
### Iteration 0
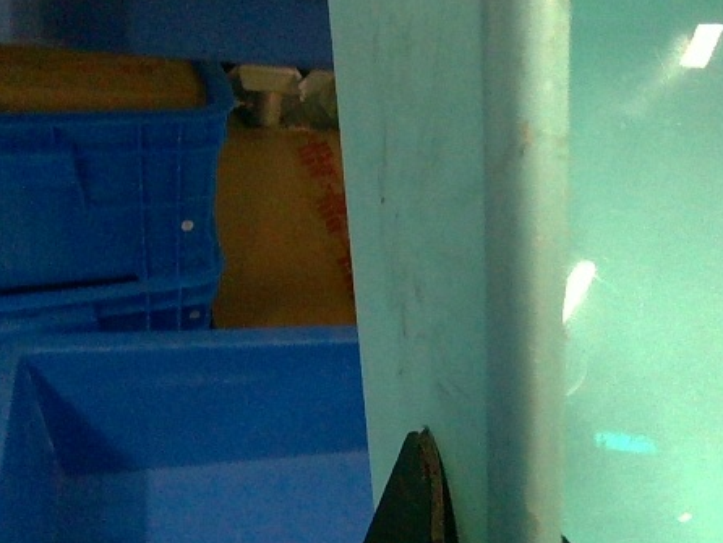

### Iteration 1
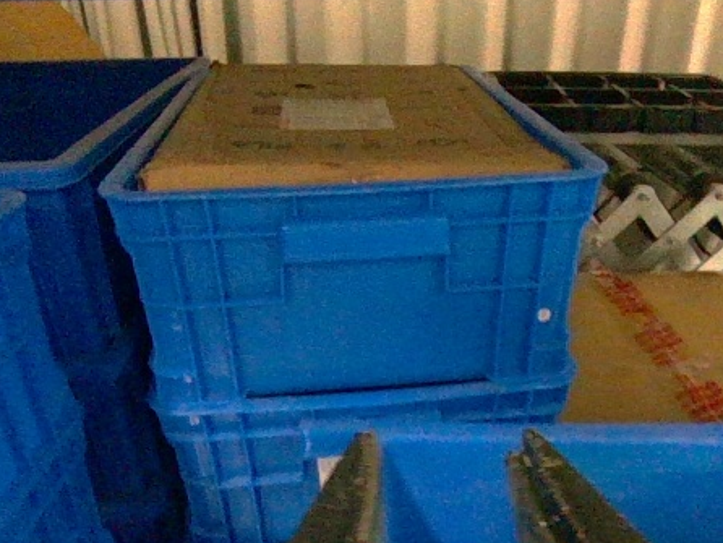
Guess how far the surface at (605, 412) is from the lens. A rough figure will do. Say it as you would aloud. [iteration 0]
sixteen centimetres
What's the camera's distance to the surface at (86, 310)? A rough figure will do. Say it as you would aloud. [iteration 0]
fifty-four centimetres
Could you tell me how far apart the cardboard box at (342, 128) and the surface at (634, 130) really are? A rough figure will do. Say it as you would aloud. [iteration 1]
sixty-eight centimetres
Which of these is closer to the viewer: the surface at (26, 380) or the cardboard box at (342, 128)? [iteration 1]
the surface at (26, 380)
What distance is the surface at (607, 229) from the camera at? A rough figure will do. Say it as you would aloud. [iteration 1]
ninety-six centimetres
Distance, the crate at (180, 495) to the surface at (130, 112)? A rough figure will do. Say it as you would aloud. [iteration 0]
thirty-one centimetres
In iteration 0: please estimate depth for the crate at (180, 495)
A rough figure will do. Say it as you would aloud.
fifty-six centimetres
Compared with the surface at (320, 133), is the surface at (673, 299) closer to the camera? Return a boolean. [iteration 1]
false
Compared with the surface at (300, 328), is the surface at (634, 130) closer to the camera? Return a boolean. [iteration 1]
false
